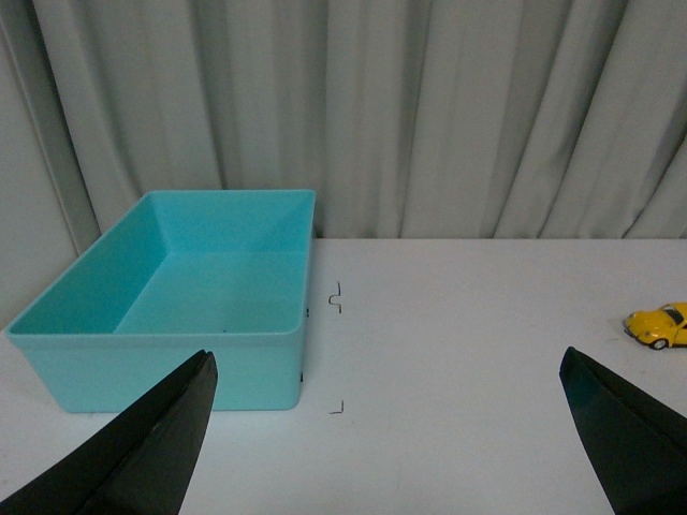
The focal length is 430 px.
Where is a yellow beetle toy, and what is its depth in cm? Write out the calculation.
Location: (660, 324)
Endpoints: (654, 309), (657, 349)
Size in pixels = sqrt((657 - 654)^2 + (349 - 309)^2) = 40 px
Physical size: about 4.5 cm
Distance from the camera = focal length * physical size / size in pixels = 430 * 4.5 / 40 = 48.4 cm
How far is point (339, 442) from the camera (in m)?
0.382
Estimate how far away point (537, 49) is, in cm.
52.5
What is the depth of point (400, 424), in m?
0.399
